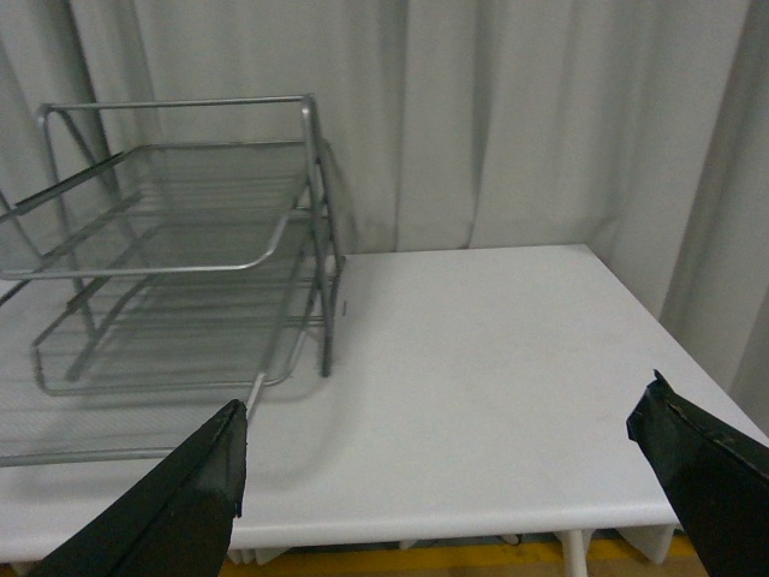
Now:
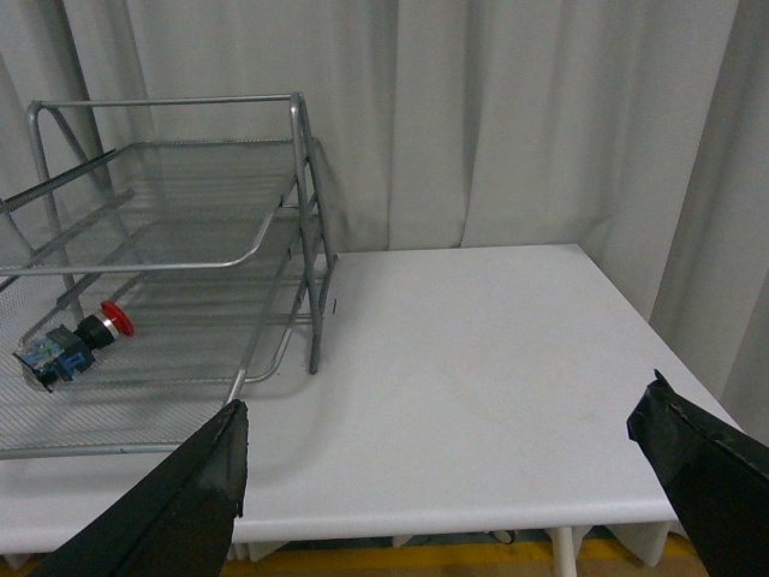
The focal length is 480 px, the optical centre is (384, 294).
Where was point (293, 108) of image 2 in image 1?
[305, 110]
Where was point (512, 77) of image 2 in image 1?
[521, 77]
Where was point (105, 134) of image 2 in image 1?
[112, 136]
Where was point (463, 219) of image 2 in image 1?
[471, 220]
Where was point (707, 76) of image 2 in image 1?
[717, 75]
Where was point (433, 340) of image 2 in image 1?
[445, 342]
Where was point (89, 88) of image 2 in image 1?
[96, 90]
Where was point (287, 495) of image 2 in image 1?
[305, 500]
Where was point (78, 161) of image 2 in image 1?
[86, 164]
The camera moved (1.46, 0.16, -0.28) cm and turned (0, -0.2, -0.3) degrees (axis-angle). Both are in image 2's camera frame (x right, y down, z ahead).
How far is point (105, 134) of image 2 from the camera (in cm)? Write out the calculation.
In image 1: (112, 136)
Lens distortion: small
Without the rotation = (112, 136) rotated by (0, 0.2, 0.3) degrees = (115, 135)
Shift in x = 115 - 105 = 10 px
Pixels from centre = 115 - 384 = -269 px
Depth = (focal length * move right - pixels from centre * move ahead) / shift = (480 * 1.46 - (-269) * (-0.28)) / 10 = (700.8 - 75.32) / 10 = 625.48 / 10 = 62.5 cm
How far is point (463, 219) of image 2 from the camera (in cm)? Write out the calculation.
In image 1: (471, 220)
Lens distortion: small
Without the rotation = (471, 220) rotated by (0, 0.2, 0.3) degrees = (473, 220)
Shift in x = 473 - 463 = 10 px
Pixels from centre = 473 - 384 = 89 px
Depth = (focal length * move right - pixels from centre * move ahead) / shift = (480 * 1.46 - 89 * (-0.28)) / 10 = (700.8 - (-24.92)) / 10 = 725.72 / 10 = 72.6 cm
